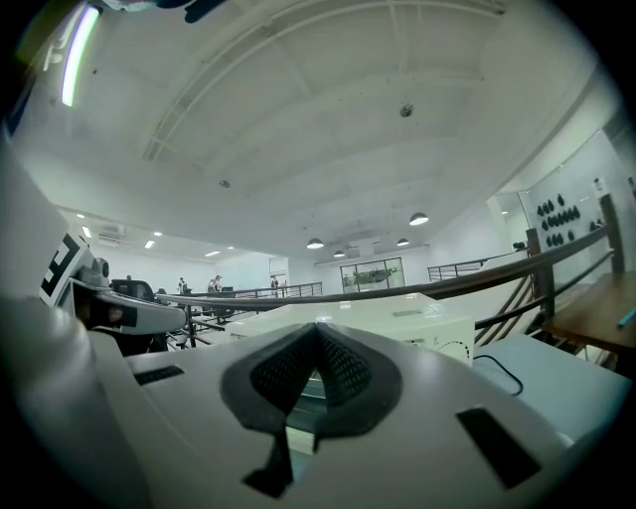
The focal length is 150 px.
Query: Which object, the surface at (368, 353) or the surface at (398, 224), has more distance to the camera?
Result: the surface at (398, 224)
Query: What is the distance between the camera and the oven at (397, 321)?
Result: approx. 0.19 m
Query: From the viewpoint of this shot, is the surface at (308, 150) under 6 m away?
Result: yep
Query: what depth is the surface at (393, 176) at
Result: approx. 3.20 m
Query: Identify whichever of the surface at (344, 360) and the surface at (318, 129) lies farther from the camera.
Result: the surface at (318, 129)
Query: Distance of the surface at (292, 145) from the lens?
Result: approx. 2.40 m
